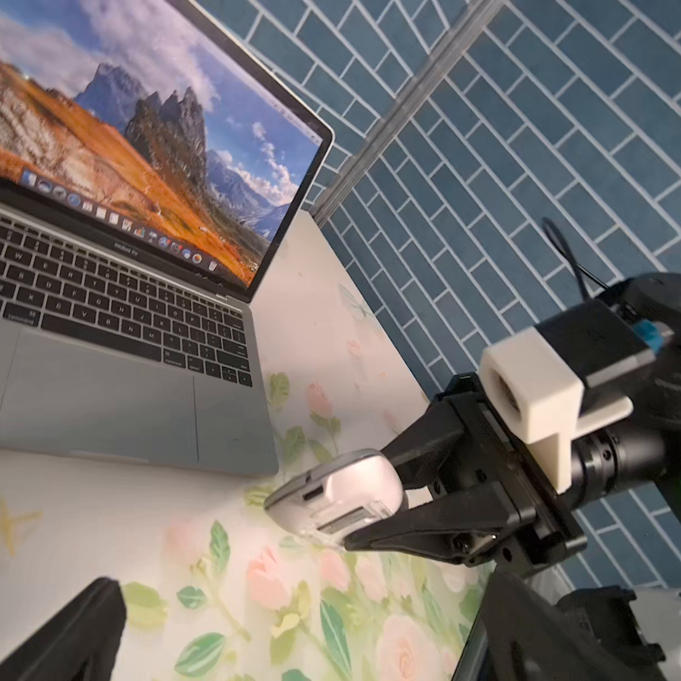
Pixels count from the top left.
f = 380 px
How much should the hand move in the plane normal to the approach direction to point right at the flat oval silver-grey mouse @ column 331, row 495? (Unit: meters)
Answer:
right by 0.013 and down by 0.041
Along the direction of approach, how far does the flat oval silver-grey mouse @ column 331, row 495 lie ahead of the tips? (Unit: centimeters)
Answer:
6.8
